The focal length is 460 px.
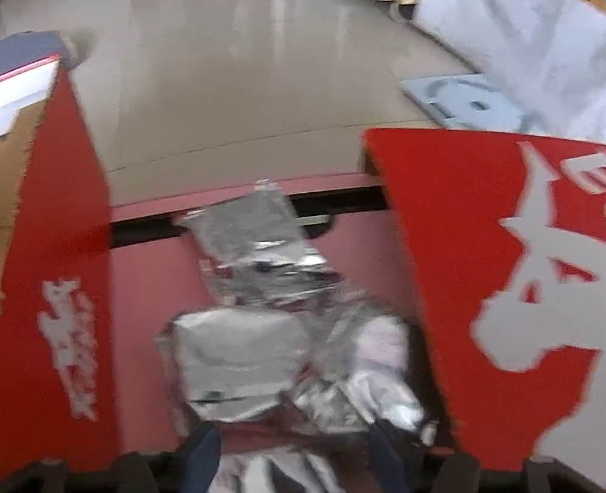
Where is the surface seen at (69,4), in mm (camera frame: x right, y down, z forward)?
(-956, -1073, 1548)

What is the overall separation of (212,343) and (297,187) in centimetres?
14.9

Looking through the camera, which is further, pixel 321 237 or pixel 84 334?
pixel 321 237

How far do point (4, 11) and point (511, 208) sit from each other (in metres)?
2.471

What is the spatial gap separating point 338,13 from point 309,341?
130.9cm

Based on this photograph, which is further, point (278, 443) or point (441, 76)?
point (441, 76)

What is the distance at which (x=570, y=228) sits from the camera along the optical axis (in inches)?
9.62

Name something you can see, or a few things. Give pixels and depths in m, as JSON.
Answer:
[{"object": "flat red Kappa lid", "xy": [587, 269], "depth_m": 0.224}]

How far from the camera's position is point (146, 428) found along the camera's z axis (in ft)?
0.668

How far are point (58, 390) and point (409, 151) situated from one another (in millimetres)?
237

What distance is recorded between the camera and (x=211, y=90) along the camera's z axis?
93.3cm

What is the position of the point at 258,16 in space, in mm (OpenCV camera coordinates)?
(-126, -701, 1246)

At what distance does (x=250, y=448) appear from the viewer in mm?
175

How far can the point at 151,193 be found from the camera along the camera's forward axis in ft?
2.335

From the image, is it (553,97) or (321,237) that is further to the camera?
(553,97)

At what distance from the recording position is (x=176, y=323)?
8.24 inches

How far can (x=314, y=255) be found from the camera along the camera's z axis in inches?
9.43

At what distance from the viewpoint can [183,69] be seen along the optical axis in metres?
1.006
